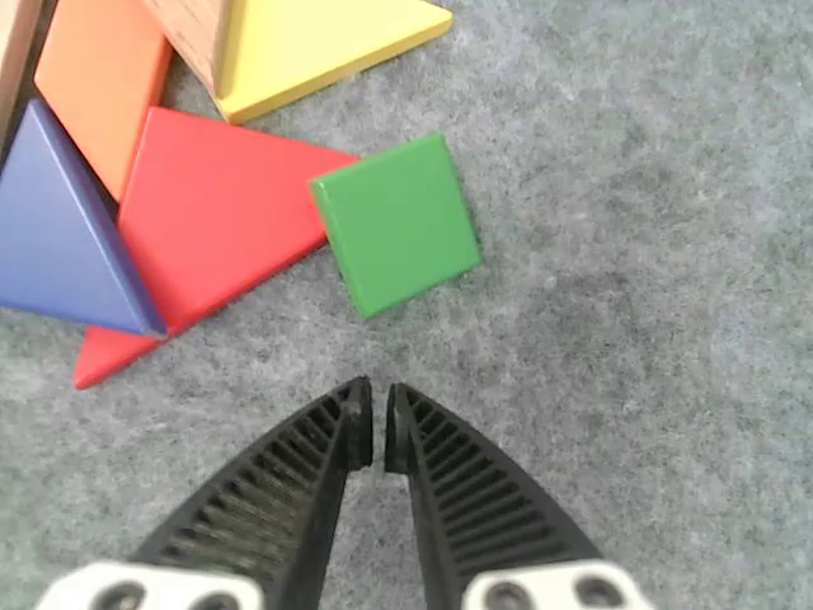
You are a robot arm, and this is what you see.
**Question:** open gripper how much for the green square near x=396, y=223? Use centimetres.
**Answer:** About 3.5 centimetres, judging by the image.

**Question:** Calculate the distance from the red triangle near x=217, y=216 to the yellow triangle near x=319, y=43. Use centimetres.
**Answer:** Close to 5.5 centimetres.

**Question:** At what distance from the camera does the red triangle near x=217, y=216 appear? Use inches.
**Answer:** Approximately 5.4 inches.

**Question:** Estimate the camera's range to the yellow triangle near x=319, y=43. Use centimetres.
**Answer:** The yellow triangle near x=319, y=43 sits about 15.2 centimetres away.

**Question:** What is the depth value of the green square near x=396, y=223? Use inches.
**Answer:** About 5.3 inches from the camera.

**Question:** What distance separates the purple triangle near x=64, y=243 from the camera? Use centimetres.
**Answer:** Close to 12.1 centimetres.

